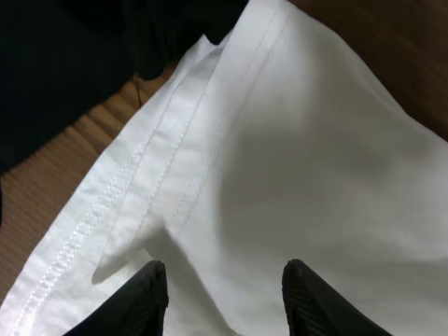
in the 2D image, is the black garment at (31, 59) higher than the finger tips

Yes.

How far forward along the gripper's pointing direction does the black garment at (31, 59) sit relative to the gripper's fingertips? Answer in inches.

Roughly 3.1 in.

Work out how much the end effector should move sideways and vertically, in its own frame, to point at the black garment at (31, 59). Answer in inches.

Move 3.6 in left and 2.2 in up.

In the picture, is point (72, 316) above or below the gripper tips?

Point (72, 316) appears below the gripper tips in the picture.

